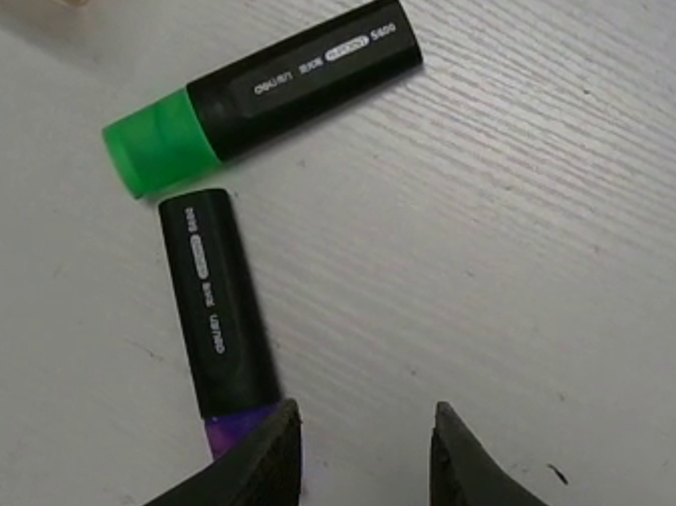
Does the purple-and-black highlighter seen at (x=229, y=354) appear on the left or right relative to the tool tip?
left
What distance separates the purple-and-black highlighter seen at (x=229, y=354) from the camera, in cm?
25.4
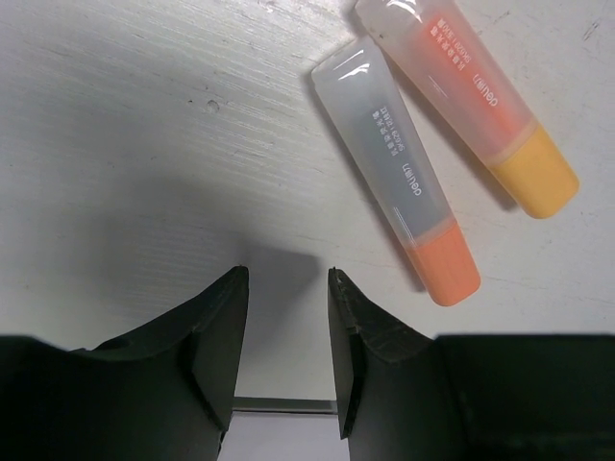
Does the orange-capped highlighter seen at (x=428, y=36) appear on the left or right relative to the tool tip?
right
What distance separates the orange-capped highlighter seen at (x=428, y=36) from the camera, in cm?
11.4
